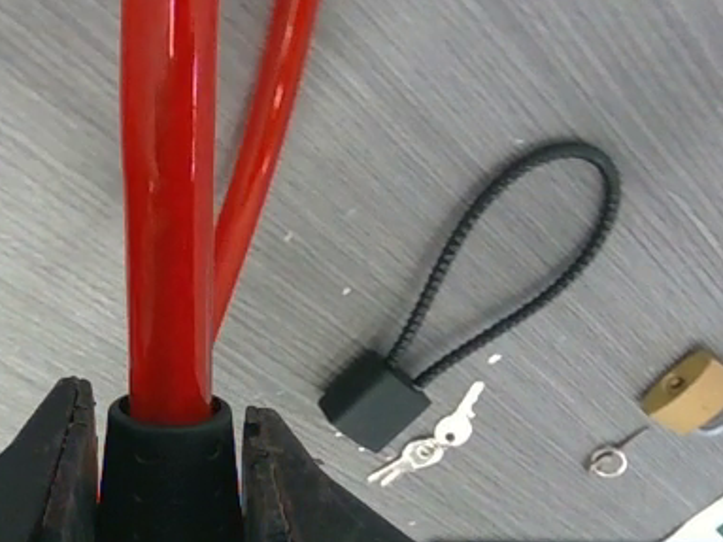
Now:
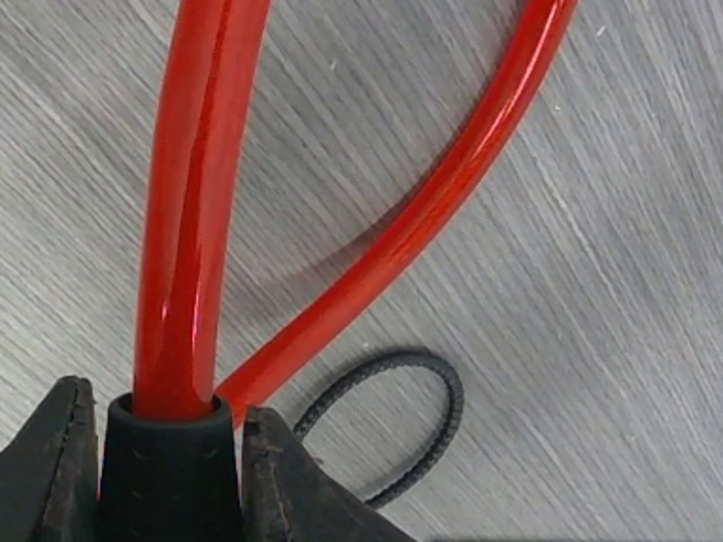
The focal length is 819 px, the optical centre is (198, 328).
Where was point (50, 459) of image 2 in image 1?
on the gripper
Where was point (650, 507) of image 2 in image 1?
out of view
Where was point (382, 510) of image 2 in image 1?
[539, 314]
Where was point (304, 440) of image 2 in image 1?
[461, 248]
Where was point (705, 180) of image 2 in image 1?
out of view
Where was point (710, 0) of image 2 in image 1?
out of view
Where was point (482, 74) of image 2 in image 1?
out of view
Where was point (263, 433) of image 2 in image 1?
on the gripper
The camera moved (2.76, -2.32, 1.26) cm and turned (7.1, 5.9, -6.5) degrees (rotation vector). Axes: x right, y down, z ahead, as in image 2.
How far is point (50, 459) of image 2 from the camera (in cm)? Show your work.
Match in image 1: it moves with the camera, so can't triangulate
Estimated depth ≈ 11.2 cm
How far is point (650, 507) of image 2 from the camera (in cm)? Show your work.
Match in image 1: out of view, so can't triangulate
Estimated depth ≈ 36.3 cm
